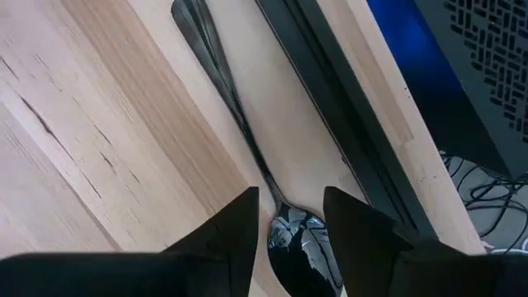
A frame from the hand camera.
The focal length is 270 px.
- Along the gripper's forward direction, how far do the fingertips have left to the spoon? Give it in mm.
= 28
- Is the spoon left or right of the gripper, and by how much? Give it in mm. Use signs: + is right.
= +9
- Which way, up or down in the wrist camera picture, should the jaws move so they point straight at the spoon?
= down
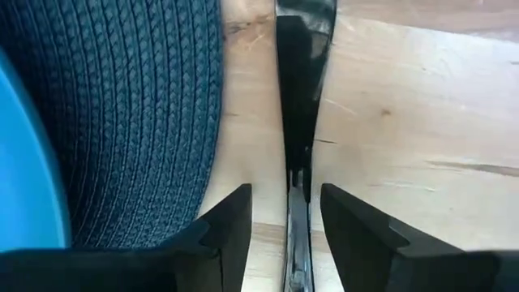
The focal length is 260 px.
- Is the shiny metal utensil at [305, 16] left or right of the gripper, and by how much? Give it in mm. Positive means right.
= +4
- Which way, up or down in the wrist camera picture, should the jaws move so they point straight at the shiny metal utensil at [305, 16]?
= up
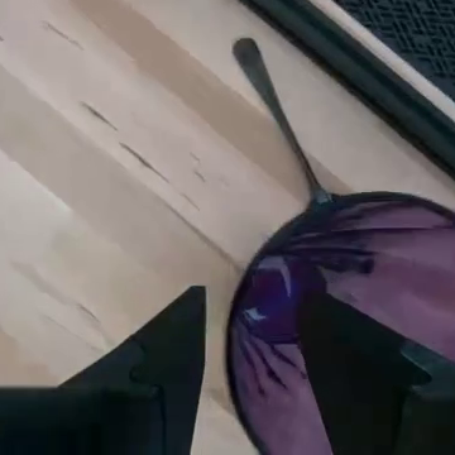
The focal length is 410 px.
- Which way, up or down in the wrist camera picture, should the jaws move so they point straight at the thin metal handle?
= up
